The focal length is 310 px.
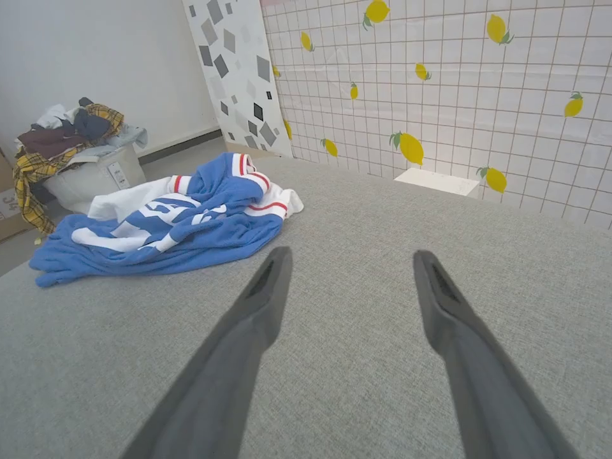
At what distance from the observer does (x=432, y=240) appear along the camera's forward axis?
0.953 feet

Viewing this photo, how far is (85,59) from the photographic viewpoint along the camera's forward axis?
1.606 meters

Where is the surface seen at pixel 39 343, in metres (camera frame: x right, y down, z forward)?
(-0.230, 0.099, 0.290)

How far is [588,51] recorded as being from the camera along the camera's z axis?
0.532m

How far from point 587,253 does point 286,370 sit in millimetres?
268

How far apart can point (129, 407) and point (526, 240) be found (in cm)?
34.2

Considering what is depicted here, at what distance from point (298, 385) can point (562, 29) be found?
0.786 m

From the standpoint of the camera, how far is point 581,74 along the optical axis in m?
0.556

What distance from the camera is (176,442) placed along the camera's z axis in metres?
0.055

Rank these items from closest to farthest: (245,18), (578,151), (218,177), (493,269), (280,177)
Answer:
(493,269), (218,177), (280,177), (578,151), (245,18)

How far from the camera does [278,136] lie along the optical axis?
1364 mm

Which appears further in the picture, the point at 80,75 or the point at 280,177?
the point at 80,75

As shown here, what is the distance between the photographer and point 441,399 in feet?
0.553

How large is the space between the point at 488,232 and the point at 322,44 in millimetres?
904

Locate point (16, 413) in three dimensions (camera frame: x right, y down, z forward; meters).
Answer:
(-0.209, 0.133, 0.238)

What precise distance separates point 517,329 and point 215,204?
0.291m

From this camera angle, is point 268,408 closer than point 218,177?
Yes

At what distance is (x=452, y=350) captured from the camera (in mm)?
73

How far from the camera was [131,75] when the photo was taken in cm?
174.3

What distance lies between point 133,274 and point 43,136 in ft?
4.057

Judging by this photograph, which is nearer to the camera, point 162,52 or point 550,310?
point 550,310

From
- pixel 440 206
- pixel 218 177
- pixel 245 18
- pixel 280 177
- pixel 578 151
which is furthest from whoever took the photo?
pixel 245 18

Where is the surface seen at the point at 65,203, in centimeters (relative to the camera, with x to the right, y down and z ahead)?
(-99.5, -11.1, 139.5)
